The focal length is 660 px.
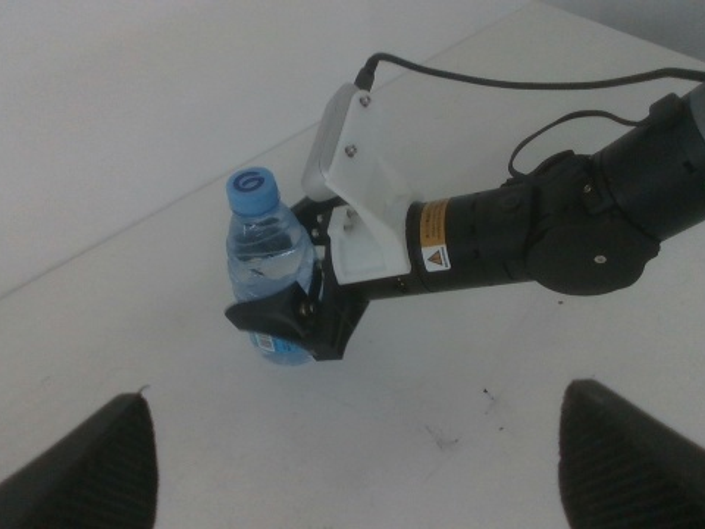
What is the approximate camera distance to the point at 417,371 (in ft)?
1.62

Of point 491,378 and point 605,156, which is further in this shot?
point 491,378

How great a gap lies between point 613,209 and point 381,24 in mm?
459

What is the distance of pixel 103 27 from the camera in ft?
1.74

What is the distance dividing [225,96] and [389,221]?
0.33 m

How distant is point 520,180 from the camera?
1.233 ft

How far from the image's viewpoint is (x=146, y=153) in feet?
2.02

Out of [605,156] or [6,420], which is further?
[6,420]

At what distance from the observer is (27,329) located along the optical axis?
0.57 m

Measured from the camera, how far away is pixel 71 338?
56.2cm

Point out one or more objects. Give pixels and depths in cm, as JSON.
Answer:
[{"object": "bottle", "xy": [268, 253], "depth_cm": 42.4}]

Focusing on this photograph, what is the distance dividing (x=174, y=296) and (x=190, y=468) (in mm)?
167

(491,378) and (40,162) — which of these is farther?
(40,162)

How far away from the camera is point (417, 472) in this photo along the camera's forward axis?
44.2 cm

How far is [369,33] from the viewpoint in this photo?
27.88 inches

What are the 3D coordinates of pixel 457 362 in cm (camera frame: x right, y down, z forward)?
(7.8, 7.3, 49.6)

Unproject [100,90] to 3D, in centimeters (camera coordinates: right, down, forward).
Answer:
(-21.0, -14.5, 55.5)

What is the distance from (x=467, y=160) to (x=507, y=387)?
0.840ft
